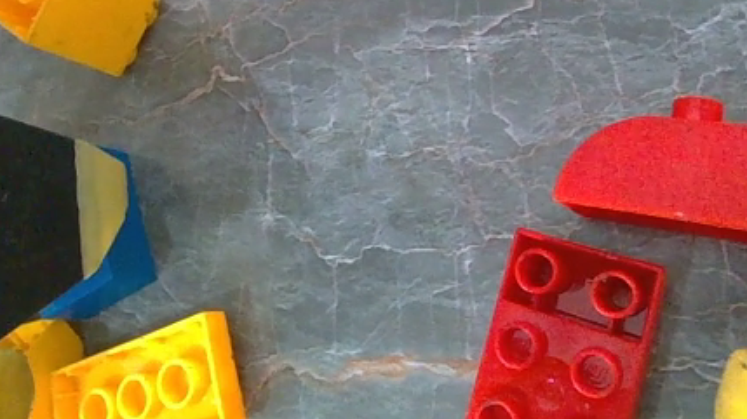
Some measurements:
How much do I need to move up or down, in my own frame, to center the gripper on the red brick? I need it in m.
0.036 down
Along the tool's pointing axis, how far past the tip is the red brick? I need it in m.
0.030
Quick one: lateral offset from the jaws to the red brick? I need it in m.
0.036 to the right
